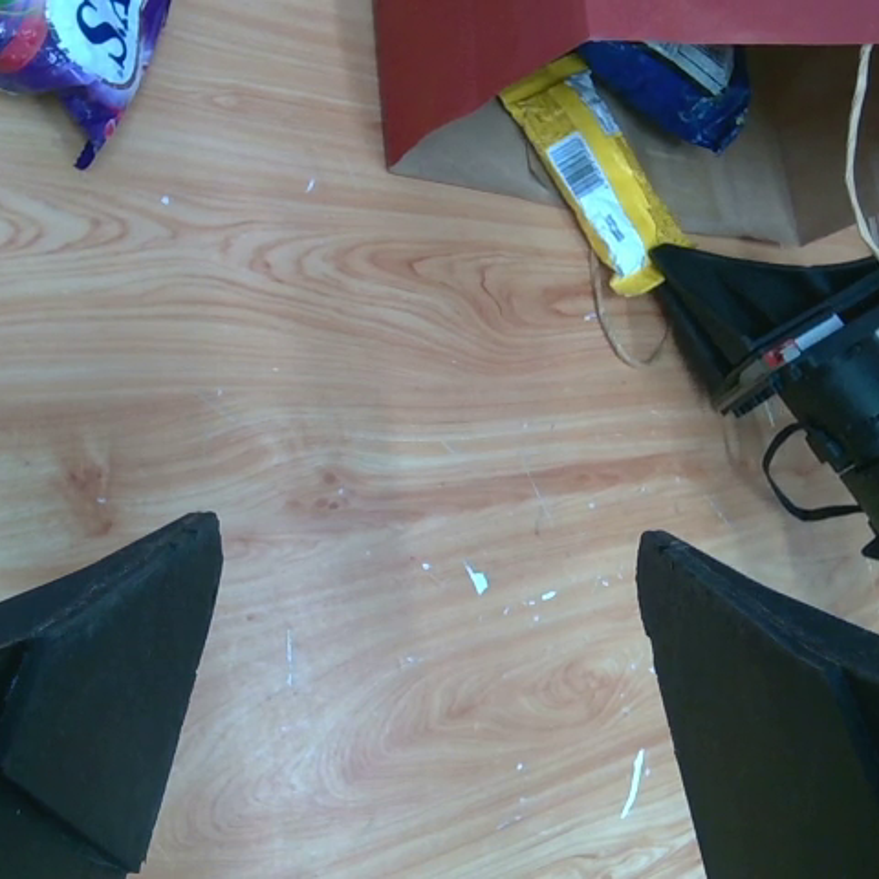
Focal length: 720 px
- Of the two ends of the x-interval covering the yellow wrapper and the blue packet at [693, 90], which, left or right, is set by the blue packet at [693, 90]?
= right
- Would lifting the blue packet at [693, 90] straight up in the picture leave it on the left side of the image?
= no
